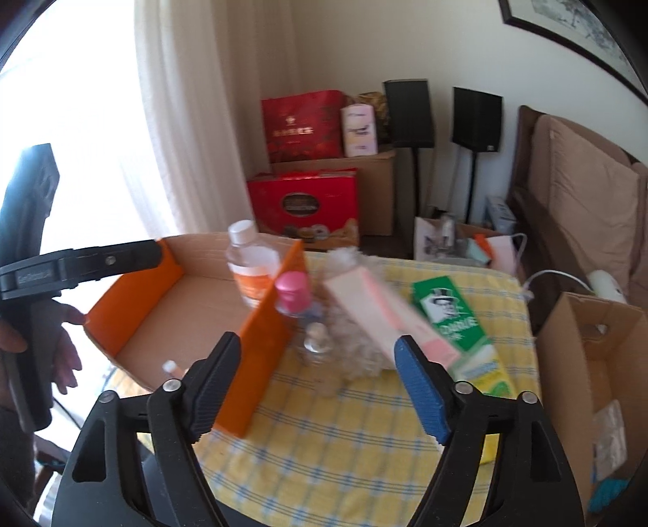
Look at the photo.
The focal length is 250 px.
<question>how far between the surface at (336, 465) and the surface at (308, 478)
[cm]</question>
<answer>2.9 cm.</answer>
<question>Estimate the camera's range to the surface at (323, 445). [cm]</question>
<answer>19.9 cm.</answer>
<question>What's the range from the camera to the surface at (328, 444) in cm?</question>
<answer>19.9 cm.</answer>
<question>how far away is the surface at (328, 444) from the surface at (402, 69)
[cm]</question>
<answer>108.7 cm.</answer>
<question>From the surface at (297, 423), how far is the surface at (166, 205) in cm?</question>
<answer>44.5 cm.</answer>
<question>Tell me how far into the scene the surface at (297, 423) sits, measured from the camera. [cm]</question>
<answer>22.2 cm.</answer>
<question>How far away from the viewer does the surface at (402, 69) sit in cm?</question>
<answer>67.8 cm.</answer>
